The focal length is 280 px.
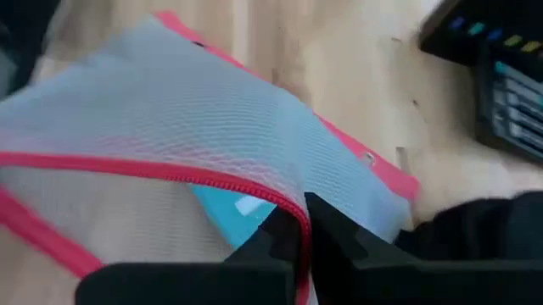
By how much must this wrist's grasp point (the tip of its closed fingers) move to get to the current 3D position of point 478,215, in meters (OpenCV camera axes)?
(0.135, 0.025, 0.082)

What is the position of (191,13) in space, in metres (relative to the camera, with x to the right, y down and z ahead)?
(-0.096, -0.167, 0.321)

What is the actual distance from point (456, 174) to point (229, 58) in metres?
0.280

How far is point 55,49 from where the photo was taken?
0.901 ft

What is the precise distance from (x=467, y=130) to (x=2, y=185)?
46.6cm

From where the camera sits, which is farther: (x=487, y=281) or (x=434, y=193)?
(x=434, y=193)

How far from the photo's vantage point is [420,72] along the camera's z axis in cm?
34.5

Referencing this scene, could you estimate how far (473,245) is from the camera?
0.170 meters

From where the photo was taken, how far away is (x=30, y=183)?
225 millimetres

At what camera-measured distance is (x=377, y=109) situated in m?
0.312

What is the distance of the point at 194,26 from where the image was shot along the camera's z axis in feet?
1.031

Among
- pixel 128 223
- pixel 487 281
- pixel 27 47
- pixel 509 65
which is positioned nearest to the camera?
pixel 487 281

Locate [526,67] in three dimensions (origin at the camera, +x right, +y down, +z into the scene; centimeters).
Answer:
(31.7, -10.9, 33.8)

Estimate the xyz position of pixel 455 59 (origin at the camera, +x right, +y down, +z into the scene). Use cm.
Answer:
(24.0, -12.5, 35.6)

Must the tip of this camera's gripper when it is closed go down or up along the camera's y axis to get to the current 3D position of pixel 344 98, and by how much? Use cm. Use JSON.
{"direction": "up", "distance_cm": 8.2}

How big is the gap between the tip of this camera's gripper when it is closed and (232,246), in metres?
0.144

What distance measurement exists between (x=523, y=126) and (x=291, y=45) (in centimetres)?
27.9

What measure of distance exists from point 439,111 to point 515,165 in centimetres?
10.3

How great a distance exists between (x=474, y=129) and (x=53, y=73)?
0.462 meters

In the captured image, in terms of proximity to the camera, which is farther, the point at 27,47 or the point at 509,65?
the point at 509,65

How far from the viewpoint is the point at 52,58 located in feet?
0.887

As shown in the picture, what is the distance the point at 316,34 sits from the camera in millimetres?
341

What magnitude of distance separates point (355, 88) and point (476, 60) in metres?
0.167

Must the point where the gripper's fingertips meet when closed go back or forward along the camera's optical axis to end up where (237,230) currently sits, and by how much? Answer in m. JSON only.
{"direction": "forward", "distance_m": 0.124}

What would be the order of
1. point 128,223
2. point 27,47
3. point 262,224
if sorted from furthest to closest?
point 27,47 > point 128,223 > point 262,224

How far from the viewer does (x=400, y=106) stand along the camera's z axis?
0.319 meters
